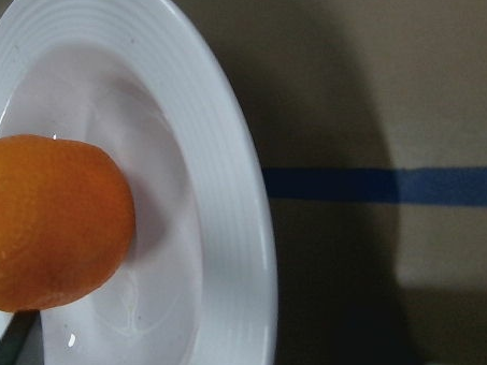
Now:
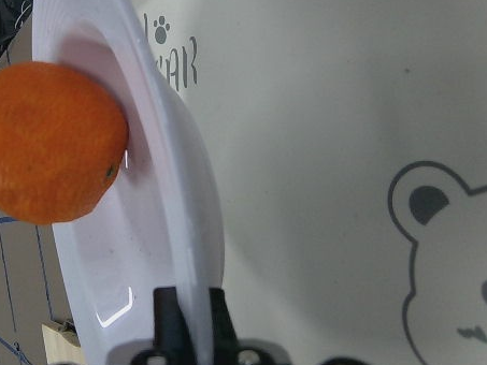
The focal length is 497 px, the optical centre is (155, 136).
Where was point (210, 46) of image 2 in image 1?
out of view
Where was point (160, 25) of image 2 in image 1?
out of view
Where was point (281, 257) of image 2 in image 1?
out of view
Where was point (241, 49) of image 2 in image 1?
out of view
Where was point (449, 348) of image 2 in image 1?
out of view
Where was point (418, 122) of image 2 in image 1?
out of view
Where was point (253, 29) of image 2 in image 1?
out of view
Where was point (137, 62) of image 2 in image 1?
moved
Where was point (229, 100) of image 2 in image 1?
out of view
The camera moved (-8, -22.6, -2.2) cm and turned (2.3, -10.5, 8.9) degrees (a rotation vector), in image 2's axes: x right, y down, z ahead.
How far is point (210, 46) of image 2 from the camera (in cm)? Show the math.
In image 1: out of view, so can't triangulate
Depth ~ 30.0 cm
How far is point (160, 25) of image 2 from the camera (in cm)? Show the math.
In image 1: out of view, so can't triangulate
Depth ~ 34.5 cm
